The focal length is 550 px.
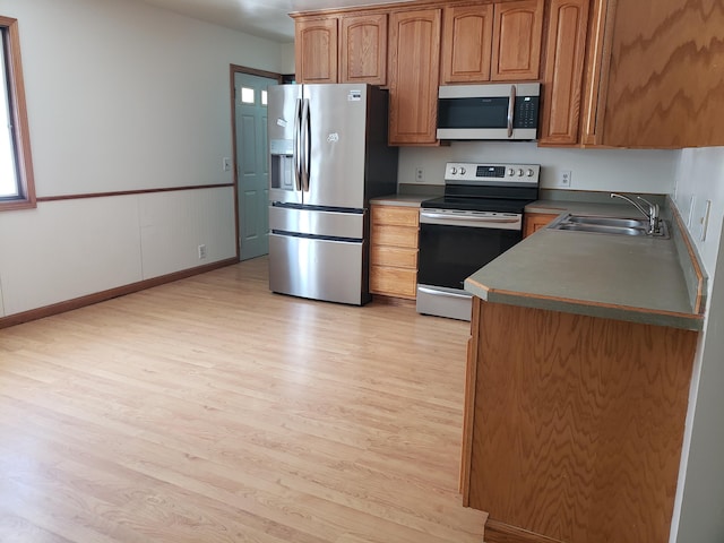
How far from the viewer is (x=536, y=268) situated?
1.86 metres

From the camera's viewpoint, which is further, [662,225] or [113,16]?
[113,16]

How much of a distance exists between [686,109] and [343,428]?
6.33ft

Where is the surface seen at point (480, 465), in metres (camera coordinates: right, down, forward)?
(0.39, 0.63, 1.81)

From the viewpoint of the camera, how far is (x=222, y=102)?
564cm

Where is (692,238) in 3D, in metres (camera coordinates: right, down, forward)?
(1.08, -0.11, 1.81)

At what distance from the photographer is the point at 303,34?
466 cm

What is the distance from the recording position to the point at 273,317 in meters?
4.23

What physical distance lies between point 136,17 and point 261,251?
2.81m

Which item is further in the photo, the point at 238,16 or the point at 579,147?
the point at 238,16

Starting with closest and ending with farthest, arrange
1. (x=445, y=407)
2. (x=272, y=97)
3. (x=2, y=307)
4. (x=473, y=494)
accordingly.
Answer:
(x=473, y=494) → (x=445, y=407) → (x=2, y=307) → (x=272, y=97)

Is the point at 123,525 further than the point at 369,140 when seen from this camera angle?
No

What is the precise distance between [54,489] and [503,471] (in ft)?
5.35

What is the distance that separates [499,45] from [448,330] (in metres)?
2.09

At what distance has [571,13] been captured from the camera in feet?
12.2

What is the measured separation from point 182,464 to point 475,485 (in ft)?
3.85

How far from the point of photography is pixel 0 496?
6.61ft

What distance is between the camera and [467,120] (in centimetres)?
419

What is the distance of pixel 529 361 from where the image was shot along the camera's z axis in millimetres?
1682

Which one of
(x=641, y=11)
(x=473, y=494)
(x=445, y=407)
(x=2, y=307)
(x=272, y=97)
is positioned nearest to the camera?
(x=641, y=11)

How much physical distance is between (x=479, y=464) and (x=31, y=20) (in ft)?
13.3

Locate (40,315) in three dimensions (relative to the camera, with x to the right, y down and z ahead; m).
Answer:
(-2.35, 0.32, 4.06)

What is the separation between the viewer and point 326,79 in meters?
4.64
